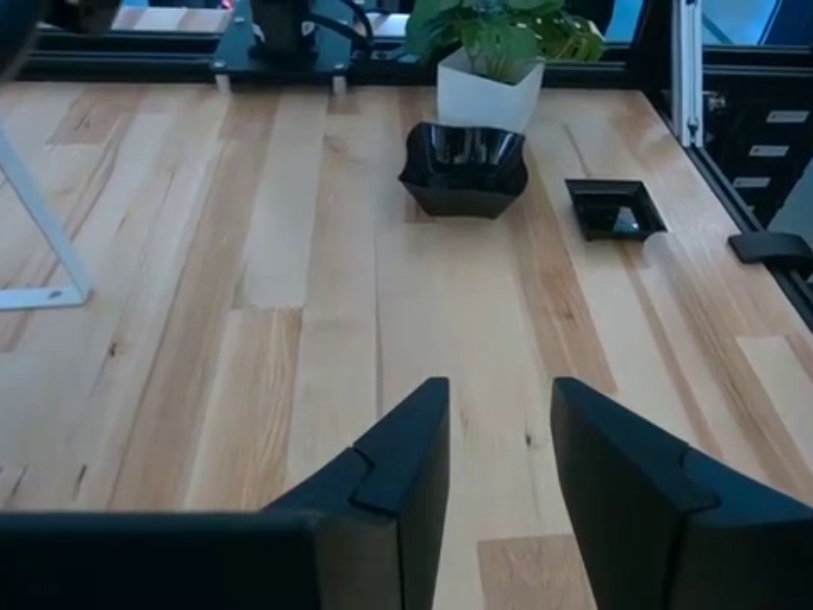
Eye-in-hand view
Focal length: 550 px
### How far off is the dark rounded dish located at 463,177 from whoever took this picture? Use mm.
Approx. 414 millimetres

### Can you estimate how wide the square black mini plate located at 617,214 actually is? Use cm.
Approx. 6.0 centimetres

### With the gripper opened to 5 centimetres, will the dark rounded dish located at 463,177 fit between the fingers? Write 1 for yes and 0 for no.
0

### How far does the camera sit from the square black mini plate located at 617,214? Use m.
Approx. 0.408 metres

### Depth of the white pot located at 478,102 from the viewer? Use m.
Approx. 0.429 metres

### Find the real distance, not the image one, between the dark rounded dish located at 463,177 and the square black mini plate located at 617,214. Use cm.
Approx. 11.8 centimetres

